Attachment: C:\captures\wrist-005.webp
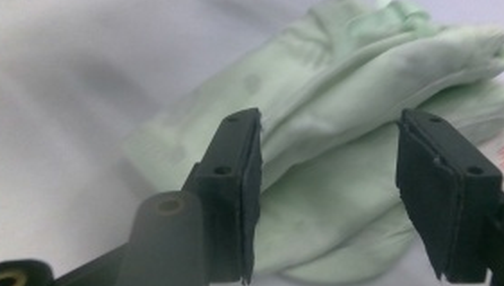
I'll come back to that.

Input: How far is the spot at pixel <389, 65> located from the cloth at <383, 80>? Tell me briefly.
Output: It comes to 0.5cm.
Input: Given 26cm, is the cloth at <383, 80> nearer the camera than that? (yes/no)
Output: yes
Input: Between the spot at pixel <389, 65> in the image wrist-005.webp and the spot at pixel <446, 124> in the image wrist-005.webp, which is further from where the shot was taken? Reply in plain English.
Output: The spot at pixel <389, 65> in the image wrist-005.webp, by depth.
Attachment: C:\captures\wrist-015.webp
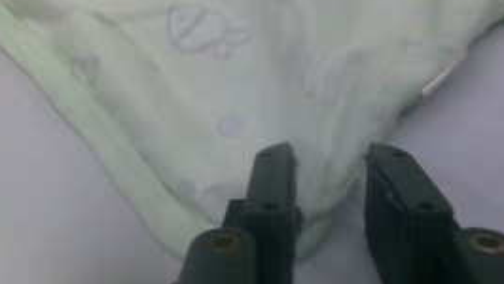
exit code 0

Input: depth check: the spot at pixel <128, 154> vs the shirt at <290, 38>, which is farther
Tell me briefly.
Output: That's the shirt at <290, 38>.
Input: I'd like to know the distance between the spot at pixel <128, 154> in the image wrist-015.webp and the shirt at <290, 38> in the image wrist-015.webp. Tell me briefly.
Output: It's about 6.4cm.
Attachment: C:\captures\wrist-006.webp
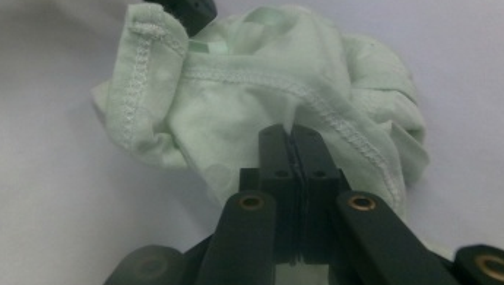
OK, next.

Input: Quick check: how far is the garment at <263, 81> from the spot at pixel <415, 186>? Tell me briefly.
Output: I get 8.0cm.
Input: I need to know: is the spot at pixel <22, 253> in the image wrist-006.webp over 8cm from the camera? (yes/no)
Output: yes
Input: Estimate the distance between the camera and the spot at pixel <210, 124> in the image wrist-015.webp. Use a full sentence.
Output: The camera is 11.4cm from the spot at pixel <210, 124> in the image wrist-015.webp.
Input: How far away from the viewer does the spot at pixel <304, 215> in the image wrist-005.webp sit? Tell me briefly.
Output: It's 14.0cm away.
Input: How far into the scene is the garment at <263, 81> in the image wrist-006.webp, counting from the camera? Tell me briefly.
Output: Roughly 10.1cm from the viewpoint.
